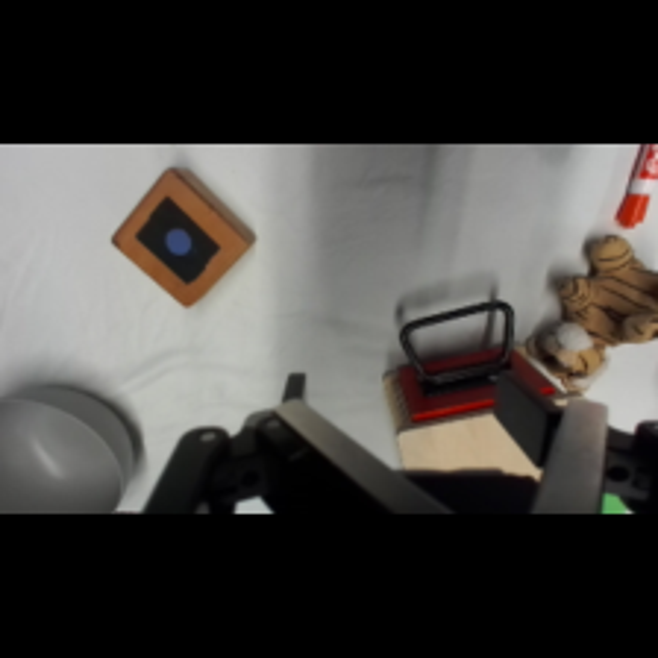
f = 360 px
Estimate how far from the lens pixel (254,450) is. Report lengths in m. A rough figure will do.
0.11 m
Tell me the distance from the camera to pixel (257,295). Report lengths in m. A rough figure will do.
0.37 m
Is the distance from the camera to pixel (524,221) greater than the distance to pixel (641,398)? Return a boolean.
False
